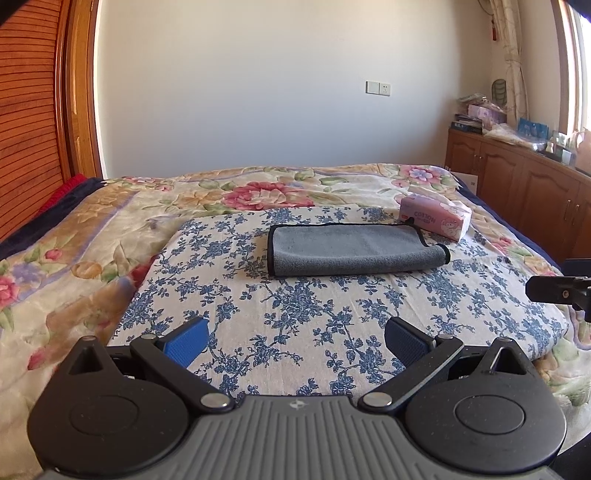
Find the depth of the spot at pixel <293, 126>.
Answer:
62.3 in from the camera.
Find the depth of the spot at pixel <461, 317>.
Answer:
12.3 in from the camera.
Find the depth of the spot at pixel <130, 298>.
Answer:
15.0 in from the camera.
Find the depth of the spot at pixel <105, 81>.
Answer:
48.1 in from the camera.
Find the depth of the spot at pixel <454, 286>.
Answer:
14.7 in from the camera.
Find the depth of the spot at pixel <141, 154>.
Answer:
61.1 in from the camera.
